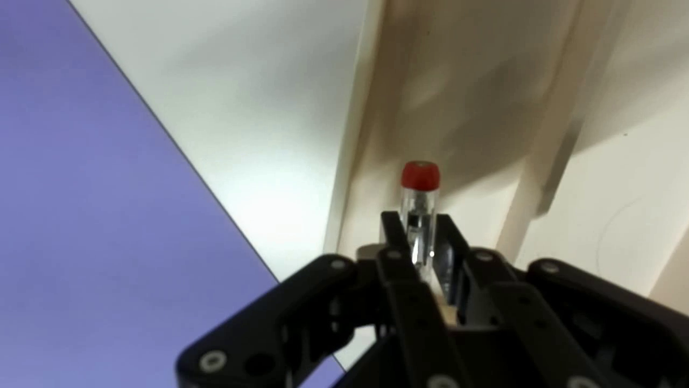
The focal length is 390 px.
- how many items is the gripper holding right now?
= Just one
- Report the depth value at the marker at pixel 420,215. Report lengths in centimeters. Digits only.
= 15.8
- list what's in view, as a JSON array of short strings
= ["black gripper", "clear pen-like object", "white tray", "purple surface"]
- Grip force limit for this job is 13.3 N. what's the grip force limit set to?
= The grip force limit is 13.3 N.
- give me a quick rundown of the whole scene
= A black gripper is holding a slim clear object with a red end over a whitish tray with raised strips. A flat purple surface fills the left side, and shadows fall across the tray.
